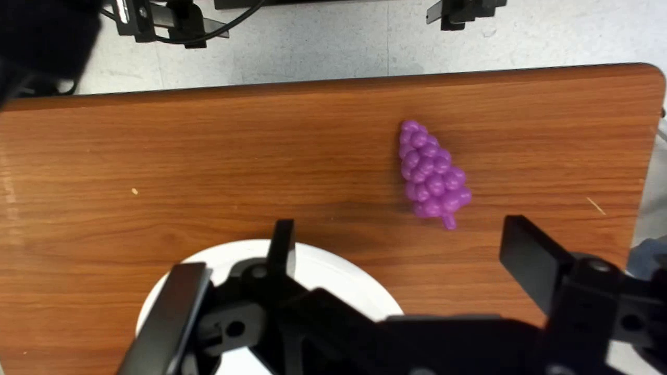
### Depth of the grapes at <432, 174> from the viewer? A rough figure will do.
25 centimetres

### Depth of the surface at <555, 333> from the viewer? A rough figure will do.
8 centimetres

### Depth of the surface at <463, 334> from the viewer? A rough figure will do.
9 centimetres

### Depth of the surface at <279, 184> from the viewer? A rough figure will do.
30 centimetres

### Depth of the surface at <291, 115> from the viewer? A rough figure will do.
28 centimetres

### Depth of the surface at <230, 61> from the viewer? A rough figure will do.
98 centimetres

